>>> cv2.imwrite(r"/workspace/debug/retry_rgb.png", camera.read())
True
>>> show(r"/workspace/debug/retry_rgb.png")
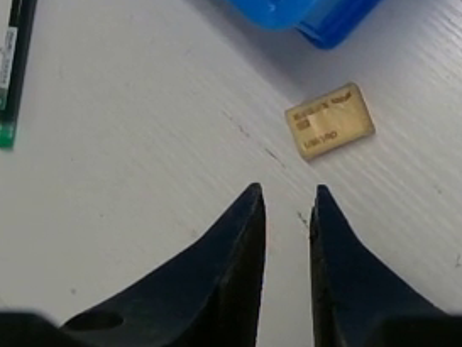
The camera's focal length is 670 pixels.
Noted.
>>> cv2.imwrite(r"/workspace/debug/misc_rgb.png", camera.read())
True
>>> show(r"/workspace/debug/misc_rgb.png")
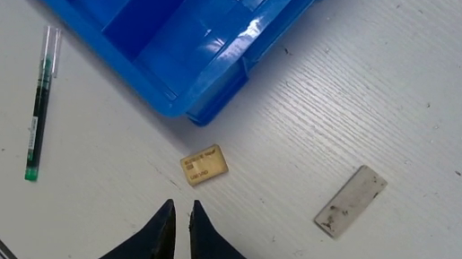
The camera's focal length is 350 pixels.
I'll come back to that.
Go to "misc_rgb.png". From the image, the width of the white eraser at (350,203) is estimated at 0.022 m.
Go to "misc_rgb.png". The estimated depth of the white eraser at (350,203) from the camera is 0.252 m.
